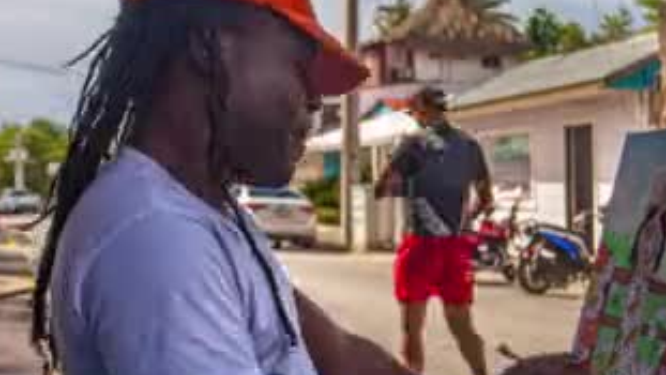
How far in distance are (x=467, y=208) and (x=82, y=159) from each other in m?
5.69

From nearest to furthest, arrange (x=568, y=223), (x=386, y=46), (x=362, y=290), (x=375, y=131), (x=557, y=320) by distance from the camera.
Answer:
1. (x=557, y=320)
2. (x=362, y=290)
3. (x=568, y=223)
4. (x=375, y=131)
5. (x=386, y=46)

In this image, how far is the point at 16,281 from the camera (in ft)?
56.0

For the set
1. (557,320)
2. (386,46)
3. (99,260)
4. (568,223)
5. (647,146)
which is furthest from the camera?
(386,46)

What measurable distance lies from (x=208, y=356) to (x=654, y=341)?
5.40 ft

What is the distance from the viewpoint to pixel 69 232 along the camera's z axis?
1.45m

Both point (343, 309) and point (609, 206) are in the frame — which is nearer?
point (609, 206)

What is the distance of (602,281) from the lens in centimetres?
311

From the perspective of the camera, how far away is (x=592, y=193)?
18674mm

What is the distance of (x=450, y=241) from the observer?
718 cm

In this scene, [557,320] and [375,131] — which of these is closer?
[557,320]

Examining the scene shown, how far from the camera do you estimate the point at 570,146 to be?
1904 centimetres

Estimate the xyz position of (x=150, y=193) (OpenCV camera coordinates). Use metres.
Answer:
(-0.22, 0.01, 1.42)

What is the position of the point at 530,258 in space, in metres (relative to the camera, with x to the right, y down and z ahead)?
(2.50, 0.89, 14.73)

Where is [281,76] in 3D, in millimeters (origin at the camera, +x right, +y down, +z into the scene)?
(-66, -144, 1538)

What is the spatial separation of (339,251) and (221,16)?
2209 cm

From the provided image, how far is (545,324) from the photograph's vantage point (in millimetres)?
11543

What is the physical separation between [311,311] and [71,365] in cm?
69

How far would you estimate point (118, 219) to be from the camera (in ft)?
4.54

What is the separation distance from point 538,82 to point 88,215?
754 inches

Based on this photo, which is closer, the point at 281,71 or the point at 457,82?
the point at 281,71

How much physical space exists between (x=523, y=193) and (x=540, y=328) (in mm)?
9885

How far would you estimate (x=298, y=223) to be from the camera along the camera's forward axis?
24129 mm
